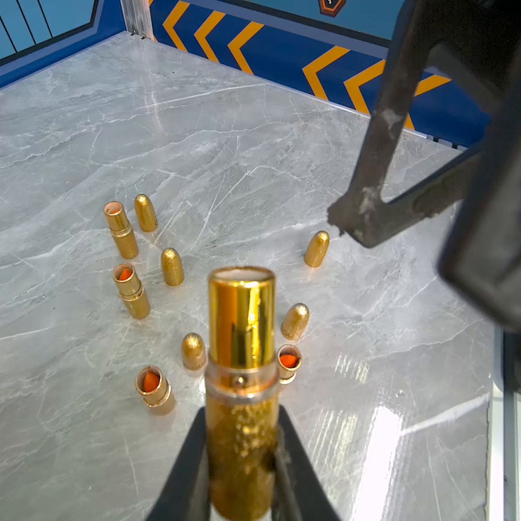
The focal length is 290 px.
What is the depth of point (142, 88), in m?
0.476
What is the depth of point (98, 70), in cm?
50.1
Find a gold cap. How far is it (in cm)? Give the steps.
Pixel: (241, 286)
Edge pixels: (209, 317), (274, 317)
Span in the image = 274 - 209 = 65 px
Real span ≈ 1.5 cm
Depth = focal length × real span / span in the image = 290 × 1.5 / 65 = 6.7 cm
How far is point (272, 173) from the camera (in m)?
0.380
